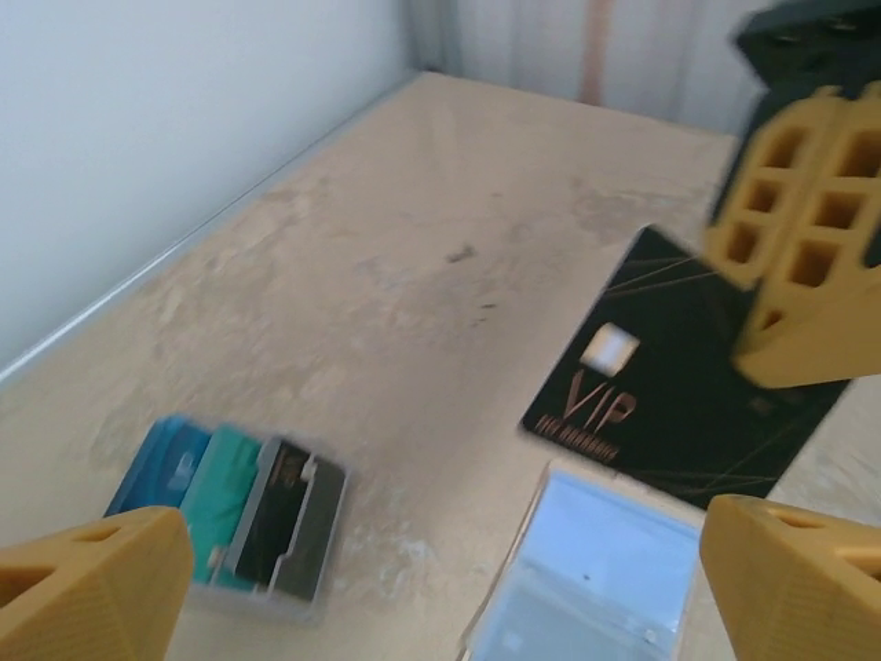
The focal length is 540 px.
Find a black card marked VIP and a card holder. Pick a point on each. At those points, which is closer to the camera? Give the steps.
Black card marked VIP: at (675, 379), depth ≈ 12.8 cm
Card holder: at (595, 580), depth ≈ 32.0 cm
Comparison: 12.8 < 32.0
Closer: black card marked VIP
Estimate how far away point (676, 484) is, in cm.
13.9
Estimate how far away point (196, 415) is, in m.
0.438
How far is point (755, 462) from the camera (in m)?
0.142
